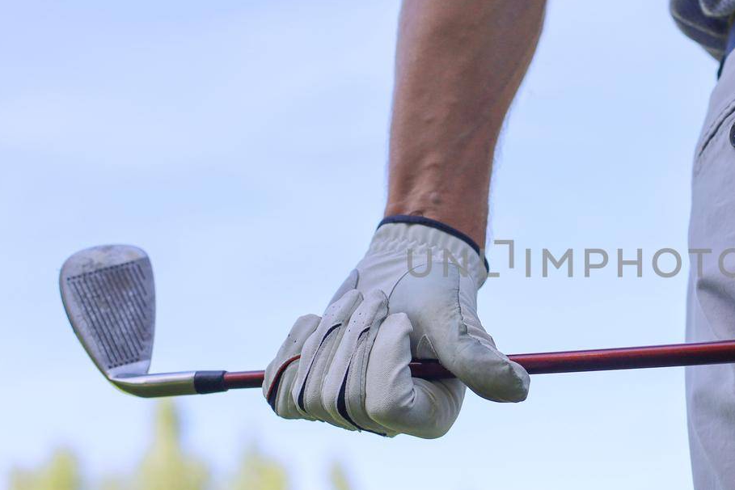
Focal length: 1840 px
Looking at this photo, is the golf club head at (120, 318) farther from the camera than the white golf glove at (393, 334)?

Yes.

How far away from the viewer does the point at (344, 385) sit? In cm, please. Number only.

91.1

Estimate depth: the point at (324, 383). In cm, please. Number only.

91.8

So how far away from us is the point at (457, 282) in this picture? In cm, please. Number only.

95.7

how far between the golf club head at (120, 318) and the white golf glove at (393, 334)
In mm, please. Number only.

298

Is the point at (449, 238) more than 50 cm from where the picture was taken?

Yes.

